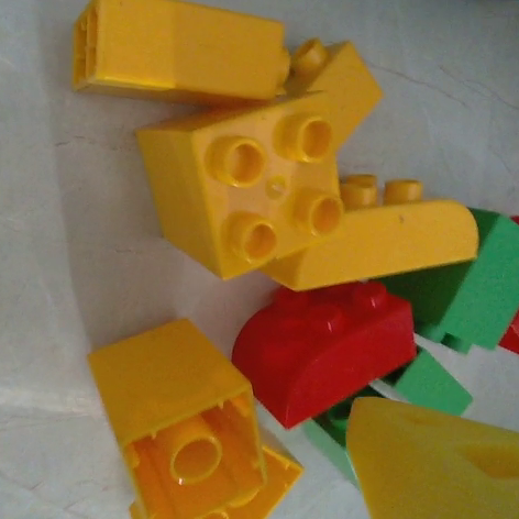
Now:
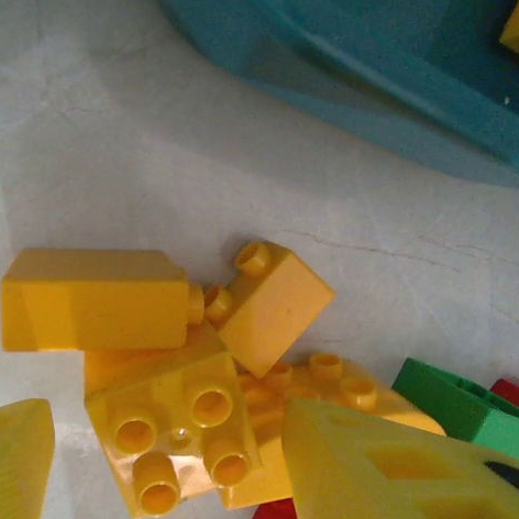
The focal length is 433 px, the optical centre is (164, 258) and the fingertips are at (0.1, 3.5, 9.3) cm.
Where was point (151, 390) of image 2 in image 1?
[255, 125]
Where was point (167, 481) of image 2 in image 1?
[270, 223]
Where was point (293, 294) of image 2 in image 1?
[347, 88]
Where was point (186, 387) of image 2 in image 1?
[289, 123]
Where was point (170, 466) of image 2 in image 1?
[267, 214]
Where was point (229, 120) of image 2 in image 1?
out of view
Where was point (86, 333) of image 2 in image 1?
[185, 65]
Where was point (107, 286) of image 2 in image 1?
[209, 12]
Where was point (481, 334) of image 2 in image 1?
[477, 174]
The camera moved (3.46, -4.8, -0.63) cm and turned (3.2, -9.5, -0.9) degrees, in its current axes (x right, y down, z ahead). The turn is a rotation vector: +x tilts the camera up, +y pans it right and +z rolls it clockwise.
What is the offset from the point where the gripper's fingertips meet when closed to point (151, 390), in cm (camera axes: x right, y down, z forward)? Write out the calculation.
In image 1: (255, 125)
Lens distortion: small
Corrected for the turn = (255, 125) rotated by (-3.2, 9.5, 0.9) degrees = (333, 147)
Shift in y = 147 − 390 = -243 px
Pixels from centre = 147 − 258 = -111 px
Depth = (focal length × move down − pixels from centre × move ahead) ÷ shift = (433 × (-4.8) − (-111) × (-0.63)) ÷ (-243) = (-2078.4 − 69.93) ÷ (-243) = -2148.33 ÷ (-243) = 8.8 cm
Right of the camera = (x − centre x) × depth ÷ focal length = (151 − 164) × 8.8 ÷ 433 = -0.3 cm
Down from the camera = (y − centre y) × depth ÷ focal length = (390 − 258) × 8.8 ÷ 433 = 2.7 cm
Offset = (right, down, depth) − fingertips = (-0.3, 2.7, 8.8) − (0.1, 3.5, 9.3) = (-0.4, -0.8, -0.5) cm
Between the fingers? yes
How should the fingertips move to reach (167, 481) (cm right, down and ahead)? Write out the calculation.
In image 1: (270, 223)
Lens distortion: small
Corrected for the turn = (270, 223) rotated by (-3.2, 9.5, 0.9) degrees = (350, 248)
Shift in y = 248 − 481 = -233 px
Pixels from centre = 248 − 258 = -10 px
Depth = (focal length × move down − pixels from centre × move ahead) ÷ shift = (433 × (-4.8) − (-10) × (-0.63)) ÷ (-233) = (-2078.4 − 6.3) ÷ (-233) = -2084.7 ÷ (-233) = 8.9 cm
Right of the camera = (x − centre x) × depth ÷ focal length = (167 − 164) × 8.9 ÷ 433 = 0.1 cm
Down from the camera = (y − centre y) × depth ÷ focal length = (481 − 258) × 8.9 ÷ 433 = 4.6 cm
Offset = (right, down, depth) − fingertips = (0.1, 4.6, 8.9) − (0.1, 3.5, 9.3) = (0.0, 1.1, -0.4) cm
Between the fingers? yes
